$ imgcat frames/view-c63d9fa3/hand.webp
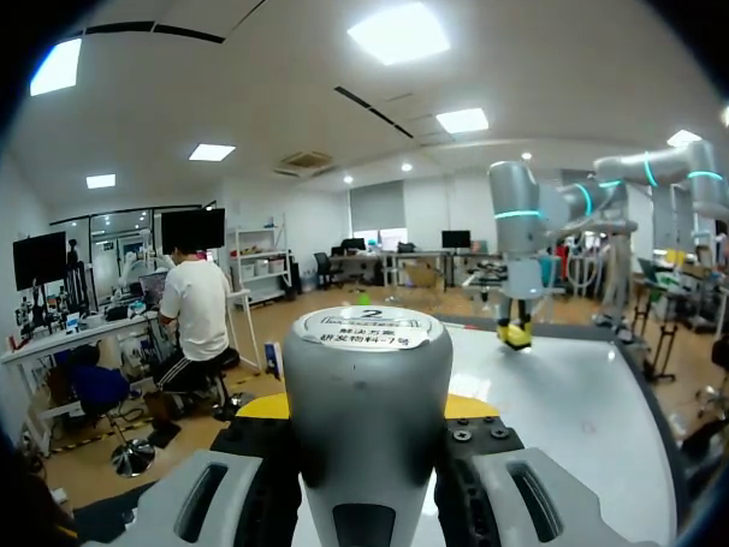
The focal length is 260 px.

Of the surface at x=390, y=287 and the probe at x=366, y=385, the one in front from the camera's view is the probe at x=366, y=385.
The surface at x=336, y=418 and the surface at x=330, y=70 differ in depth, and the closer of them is the surface at x=336, y=418.
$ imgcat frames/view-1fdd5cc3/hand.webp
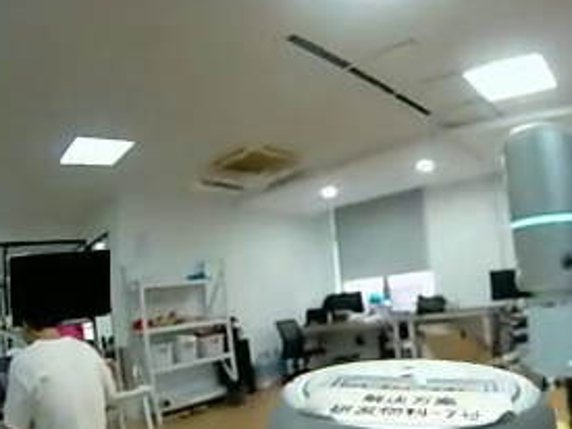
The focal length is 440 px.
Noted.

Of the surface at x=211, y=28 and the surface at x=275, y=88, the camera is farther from the surface at x=275, y=88.
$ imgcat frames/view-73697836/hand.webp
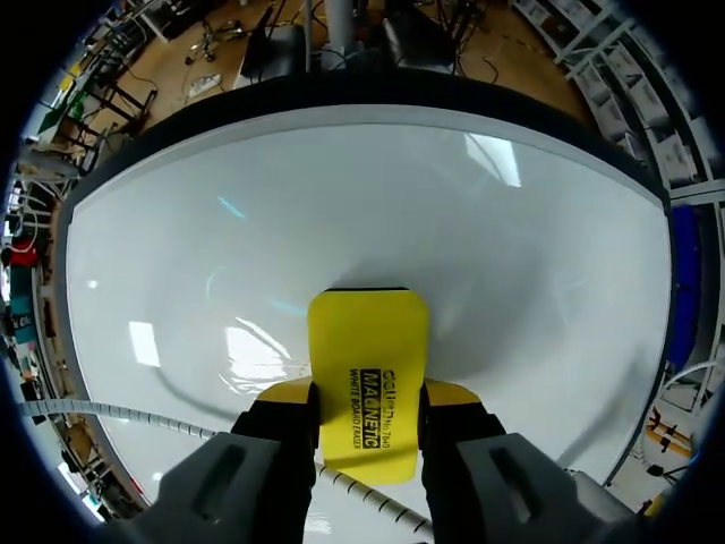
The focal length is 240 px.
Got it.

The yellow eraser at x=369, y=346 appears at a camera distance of 0.3 feet.
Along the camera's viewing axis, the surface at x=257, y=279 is 0.4 feet out.
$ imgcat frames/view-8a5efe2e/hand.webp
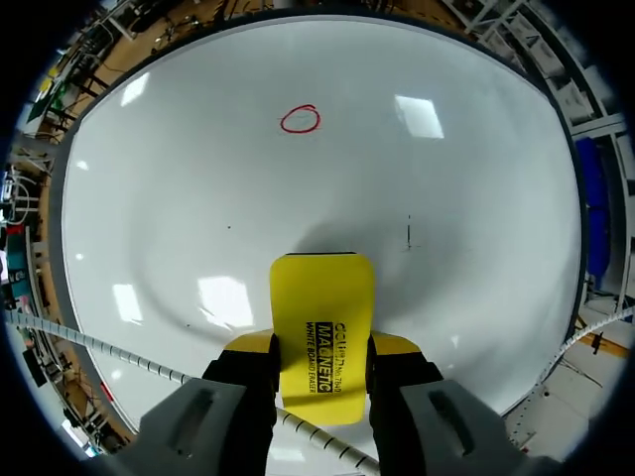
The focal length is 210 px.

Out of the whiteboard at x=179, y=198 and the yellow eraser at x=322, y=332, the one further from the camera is the whiteboard.
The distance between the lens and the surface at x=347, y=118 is 0.4 feet.
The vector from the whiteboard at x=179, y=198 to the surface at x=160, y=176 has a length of 0.1 feet.
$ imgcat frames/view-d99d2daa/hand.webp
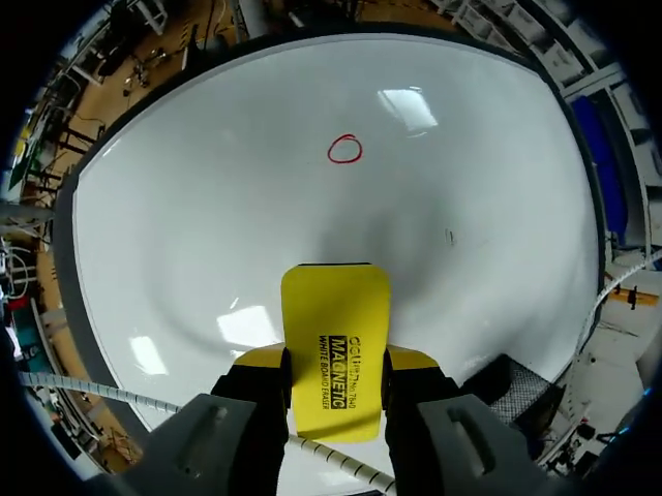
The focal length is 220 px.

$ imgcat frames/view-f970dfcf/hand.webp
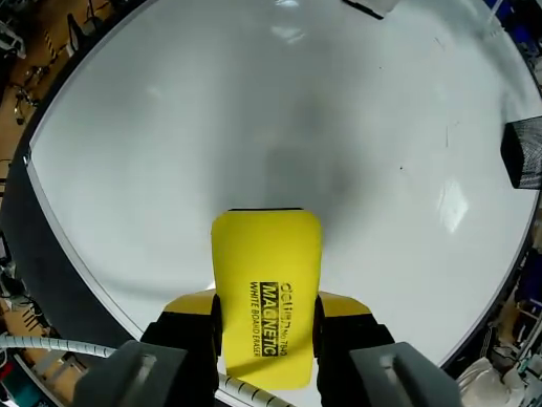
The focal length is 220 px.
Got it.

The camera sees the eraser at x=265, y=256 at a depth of 0.3 feet.
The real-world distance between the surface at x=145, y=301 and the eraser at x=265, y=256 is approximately 0.4 feet.
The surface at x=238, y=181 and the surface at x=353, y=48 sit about 0.5 feet from each other.
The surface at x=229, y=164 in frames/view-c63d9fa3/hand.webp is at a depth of 11.9 feet.
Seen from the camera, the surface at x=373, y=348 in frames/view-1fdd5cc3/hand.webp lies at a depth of 17.5 feet.
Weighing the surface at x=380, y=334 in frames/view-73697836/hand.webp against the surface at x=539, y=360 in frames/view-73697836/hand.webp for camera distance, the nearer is the surface at x=380, y=334 in frames/view-73697836/hand.webp.
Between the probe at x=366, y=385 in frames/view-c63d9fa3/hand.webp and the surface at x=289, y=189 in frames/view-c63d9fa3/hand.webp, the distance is 18.7 feet.
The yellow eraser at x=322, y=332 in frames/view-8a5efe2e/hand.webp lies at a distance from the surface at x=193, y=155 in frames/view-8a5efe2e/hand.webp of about 0.5 feet.
